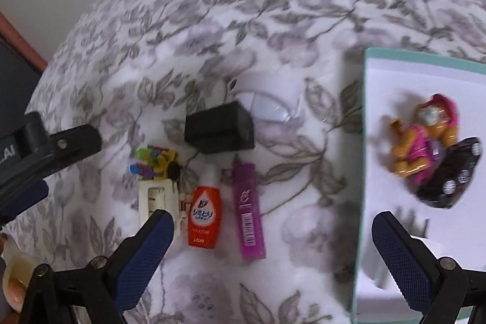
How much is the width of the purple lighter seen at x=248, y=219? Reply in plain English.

roughly 0.8 in

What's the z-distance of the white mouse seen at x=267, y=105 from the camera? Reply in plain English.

I'd estimate 8.5 in.

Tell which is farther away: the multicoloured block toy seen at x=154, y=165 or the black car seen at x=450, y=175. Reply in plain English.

It would be the multicoloured block toy.

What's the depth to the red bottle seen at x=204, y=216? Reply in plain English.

The camera is 7.1 in from the red bottle seen at x=204, y=216.

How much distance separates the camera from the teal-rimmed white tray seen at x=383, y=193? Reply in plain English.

6.9 in, roughly.

